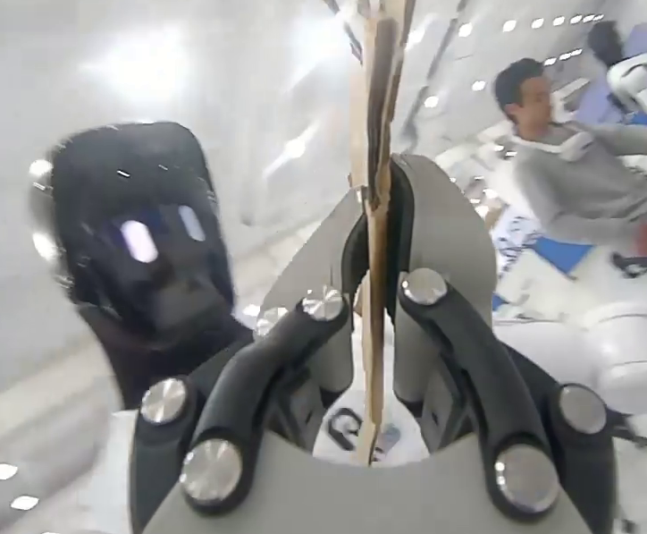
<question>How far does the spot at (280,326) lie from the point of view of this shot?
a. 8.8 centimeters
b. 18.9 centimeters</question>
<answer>a</answer>
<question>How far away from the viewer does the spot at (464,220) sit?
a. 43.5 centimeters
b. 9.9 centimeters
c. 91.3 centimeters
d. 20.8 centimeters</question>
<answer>b</answer>
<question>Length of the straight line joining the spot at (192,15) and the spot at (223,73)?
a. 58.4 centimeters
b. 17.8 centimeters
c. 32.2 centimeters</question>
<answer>a</answer>
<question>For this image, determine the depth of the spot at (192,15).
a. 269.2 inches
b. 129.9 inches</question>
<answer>b</answer>
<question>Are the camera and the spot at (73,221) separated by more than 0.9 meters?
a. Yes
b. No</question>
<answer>b</answer>
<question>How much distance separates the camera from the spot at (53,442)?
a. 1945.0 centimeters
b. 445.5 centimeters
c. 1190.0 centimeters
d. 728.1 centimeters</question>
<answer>b</answer>
